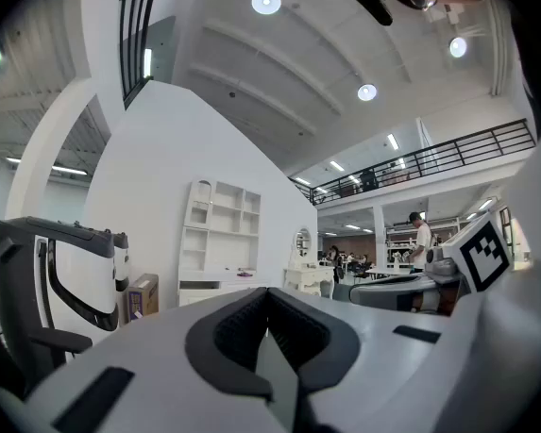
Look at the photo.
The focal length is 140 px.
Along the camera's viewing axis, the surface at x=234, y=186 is 1.86 meters out.
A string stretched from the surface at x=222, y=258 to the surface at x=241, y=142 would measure 1.95 meters.
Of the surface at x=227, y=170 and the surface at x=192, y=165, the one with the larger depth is the surface at x=227, y=170.
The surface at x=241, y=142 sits 2.33 meters from the camera.
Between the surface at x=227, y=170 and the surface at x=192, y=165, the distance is 0.52 meters.
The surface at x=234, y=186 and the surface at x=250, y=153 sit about 0.92 meters from each other.
